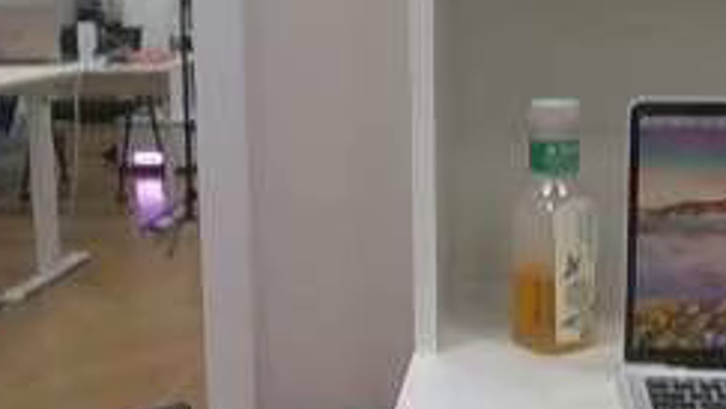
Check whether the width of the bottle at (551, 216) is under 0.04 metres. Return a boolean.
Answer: false
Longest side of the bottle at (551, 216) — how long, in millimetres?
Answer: Looks like 200 millimetres.
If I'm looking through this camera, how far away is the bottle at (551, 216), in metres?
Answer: It's about 0.927 metres away.
